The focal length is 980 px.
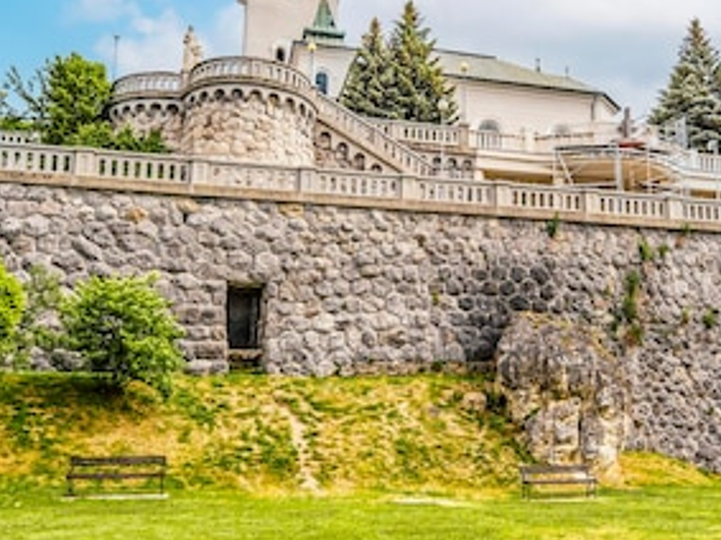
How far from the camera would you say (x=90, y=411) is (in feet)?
60.1

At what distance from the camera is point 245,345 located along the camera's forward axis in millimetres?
22779

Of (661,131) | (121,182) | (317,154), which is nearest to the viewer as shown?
(121,182)

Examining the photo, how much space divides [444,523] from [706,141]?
42.7 meters

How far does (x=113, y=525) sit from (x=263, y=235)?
11.0m

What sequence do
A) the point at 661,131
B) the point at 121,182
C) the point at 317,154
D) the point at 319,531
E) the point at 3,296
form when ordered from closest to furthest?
the point at 319,531 < the point at 3,296 < the point at 121,182 < the point at 317,154 < the point at 661,131

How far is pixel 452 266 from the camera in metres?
23.2

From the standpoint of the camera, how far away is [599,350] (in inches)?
819

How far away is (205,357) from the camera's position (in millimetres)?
21300

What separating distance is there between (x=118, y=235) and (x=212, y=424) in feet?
17.7

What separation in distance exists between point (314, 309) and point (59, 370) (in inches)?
219

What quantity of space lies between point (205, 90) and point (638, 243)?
15225 millimetres

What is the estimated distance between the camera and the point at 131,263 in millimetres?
21526

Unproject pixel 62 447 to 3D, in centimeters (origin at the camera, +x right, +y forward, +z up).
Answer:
(-510, 1714, -301)

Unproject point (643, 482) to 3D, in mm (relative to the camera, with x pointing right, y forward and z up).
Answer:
(5720, 20033, -4273)

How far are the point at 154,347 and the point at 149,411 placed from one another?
156cm

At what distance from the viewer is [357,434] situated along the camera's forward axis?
1899 cm

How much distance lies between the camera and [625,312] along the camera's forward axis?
2364cm

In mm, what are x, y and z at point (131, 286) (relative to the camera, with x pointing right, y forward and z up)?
(-4201, 18096, -283)

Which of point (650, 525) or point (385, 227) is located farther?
point (385, 227)

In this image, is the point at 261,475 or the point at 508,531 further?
the point at 261,475

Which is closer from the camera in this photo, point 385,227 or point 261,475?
point 261,475

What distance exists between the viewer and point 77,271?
2131cm
